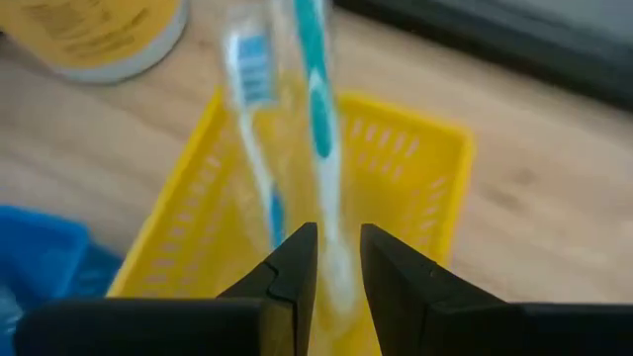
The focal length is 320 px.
Operator: From the hand camera, give the light-blue toothbrush at <337, 257>'s vertical offset from the gripper centerline. Report lengths in mm. Number only. Use signs: + is down.
Robot: +27
Operator: Tell me the distance from the viewpoint to the light-blue toothbrush at <337, 257>. Report lengths in mm. Number only.
Robot: 142
